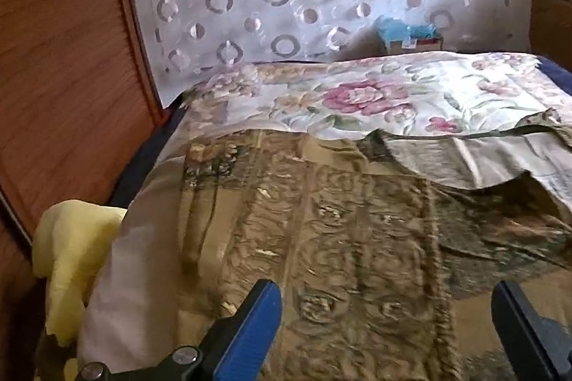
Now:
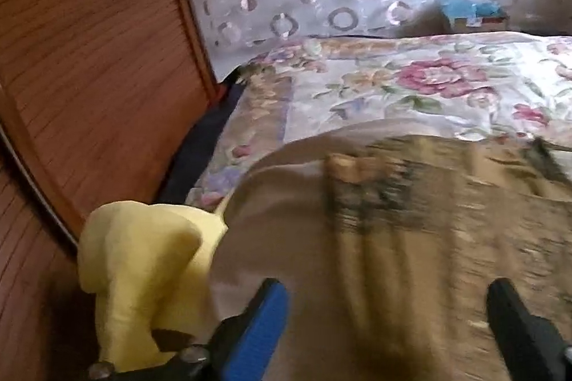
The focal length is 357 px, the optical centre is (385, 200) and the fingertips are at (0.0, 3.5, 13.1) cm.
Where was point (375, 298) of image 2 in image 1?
[191, 227]
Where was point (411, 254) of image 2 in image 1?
[219, 201]
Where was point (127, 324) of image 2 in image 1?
[64, 291]
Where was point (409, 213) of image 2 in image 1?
[229, 178]
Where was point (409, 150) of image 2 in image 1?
[245, 139]
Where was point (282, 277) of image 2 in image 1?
[150, 225]
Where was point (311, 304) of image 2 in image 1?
[160, 238]
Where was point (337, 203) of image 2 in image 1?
[187, 174]
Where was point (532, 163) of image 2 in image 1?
[363, 149]
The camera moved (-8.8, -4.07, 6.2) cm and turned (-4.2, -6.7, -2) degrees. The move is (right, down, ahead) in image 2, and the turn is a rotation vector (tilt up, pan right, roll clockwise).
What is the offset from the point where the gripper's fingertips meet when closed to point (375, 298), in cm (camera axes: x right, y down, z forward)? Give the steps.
In image 1: (191, 227)
Lens distortion: too large to triangulate
Estimated depth ≈ 14.2 cm
Right of the camera = (x - centre x) · depth / focal length = (375 - 385) · 14.2 / 357 = -0.4 cm
Down from the camera = (y - centre y) · depth / focal length = (298 - 200) · 14.2 / 357 = 3.9 cm
Offset = (right, down, depth) - fingertips = (-0.4, 3.9, 14.2) - (0.0, 3.5, 13.1) = (-0.4, 0.4, 1.1) cm
If I closed now, would that point be between the fingertips? maybe
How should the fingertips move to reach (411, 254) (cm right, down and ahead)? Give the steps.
In image 1: (219, 201)
Lens distortion: too large to triangulate
Estimated depth ≈ 15.3 cm
Right of the camera = (x - centre x) · depth / focal length = (411 - 385) · 15.3 / 357 = 1.1 cm
Down from the camera = (y - centre y) · depth / focal length = (254 - 200) · 15.3 / 357 = 2.3 cm
Offset = (right, down, depth) - fingertips = (1.1, 2.3, 15.3) - (0.0, 3.5, 13.1) = (1.1, -1.2, 2.2) cm
If I closed now, would that point be between the fingertips? no
